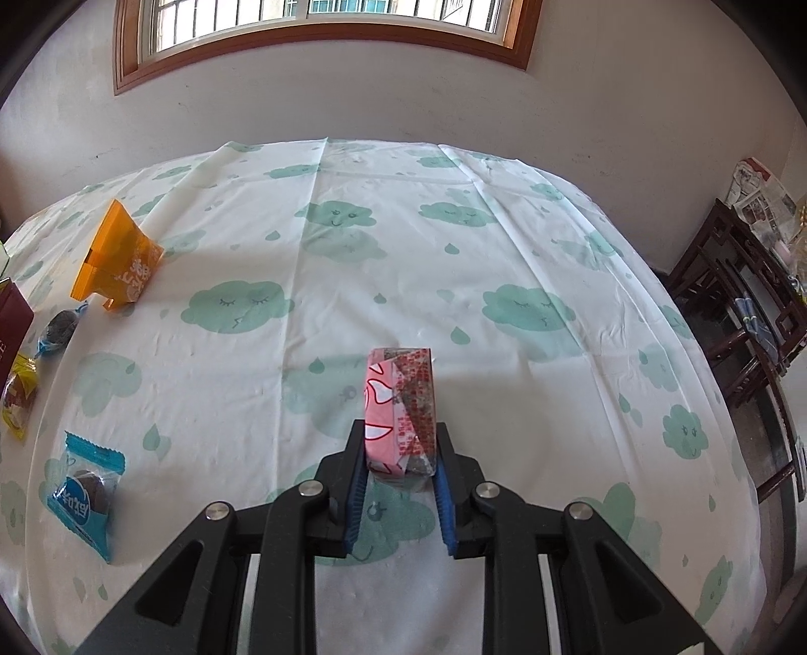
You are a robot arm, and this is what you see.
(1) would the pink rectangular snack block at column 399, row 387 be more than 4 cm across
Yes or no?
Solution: No.
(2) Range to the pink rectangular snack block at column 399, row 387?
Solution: I'd estimate 4.3 in.
